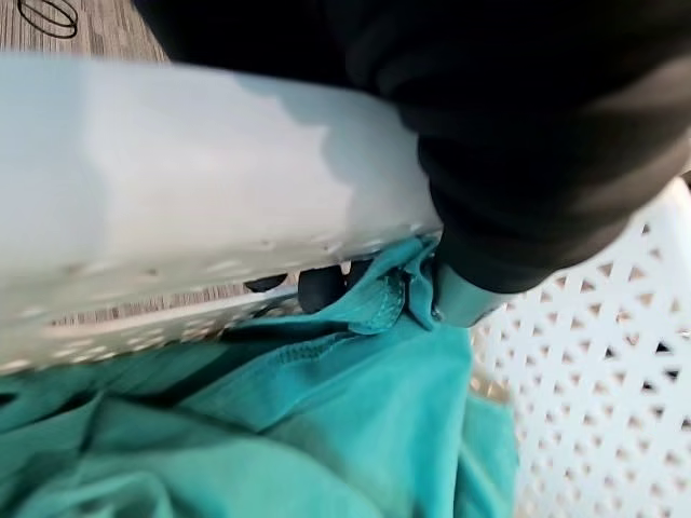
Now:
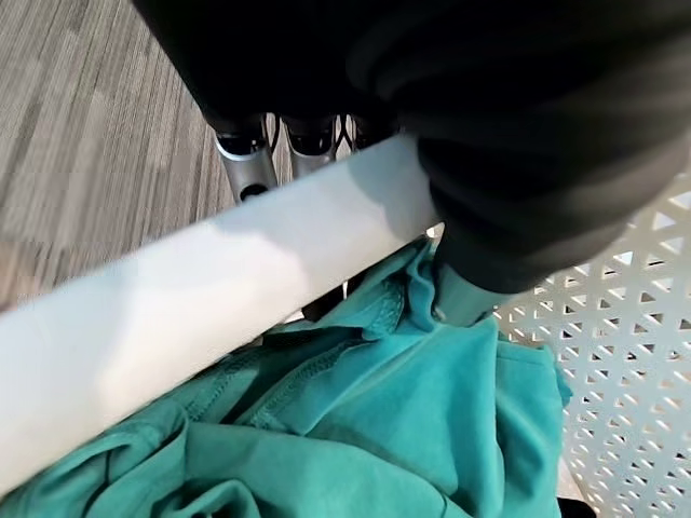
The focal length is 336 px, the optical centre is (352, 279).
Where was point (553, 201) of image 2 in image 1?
on the gripper
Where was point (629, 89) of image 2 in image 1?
on the gripper
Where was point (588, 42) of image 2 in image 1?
on the gripper
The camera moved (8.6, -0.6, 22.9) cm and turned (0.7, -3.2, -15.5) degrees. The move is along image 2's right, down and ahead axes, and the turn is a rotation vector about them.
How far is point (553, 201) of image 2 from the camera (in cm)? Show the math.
Same point in image 1: it moves with the camera, so can't triangulate
Depth ≈ 5.8 cm
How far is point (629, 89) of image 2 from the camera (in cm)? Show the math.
Same point in image 1: it moves with the camera, so can't triangulate
Depth ≈ 4.3 cm
